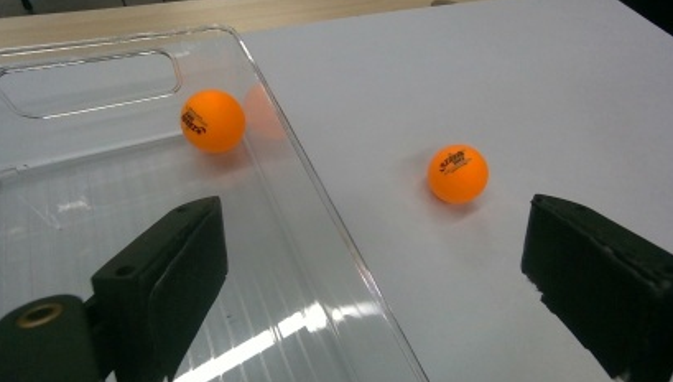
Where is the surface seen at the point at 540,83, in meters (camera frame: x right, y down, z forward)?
(0.206, -0.109, 0.357)

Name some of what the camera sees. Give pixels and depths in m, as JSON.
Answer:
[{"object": "bin", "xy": [111, 195], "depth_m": 0.221}, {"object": "loose ball", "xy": [458, 173], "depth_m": 0.228}]

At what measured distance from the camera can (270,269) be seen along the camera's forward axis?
20.9 centimetres

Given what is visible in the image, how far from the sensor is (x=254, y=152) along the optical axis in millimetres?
256

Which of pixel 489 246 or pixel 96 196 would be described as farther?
pixel 489 246

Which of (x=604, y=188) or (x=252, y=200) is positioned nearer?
(x=252, y=200)

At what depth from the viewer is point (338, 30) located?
356mm

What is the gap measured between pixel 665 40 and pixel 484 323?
0.491 metres

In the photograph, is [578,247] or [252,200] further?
[252,200]

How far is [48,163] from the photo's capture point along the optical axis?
227 mm

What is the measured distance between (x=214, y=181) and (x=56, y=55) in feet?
0.341

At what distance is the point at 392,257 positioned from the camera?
0.740 feet

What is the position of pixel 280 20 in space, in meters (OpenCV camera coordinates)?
(-0.060, -0.183, 0.383)

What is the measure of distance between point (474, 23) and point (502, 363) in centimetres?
35.9

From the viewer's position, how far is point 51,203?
0.213 meters

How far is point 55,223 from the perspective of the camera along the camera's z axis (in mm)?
207

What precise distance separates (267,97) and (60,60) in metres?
0.106

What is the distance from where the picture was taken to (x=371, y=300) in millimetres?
131
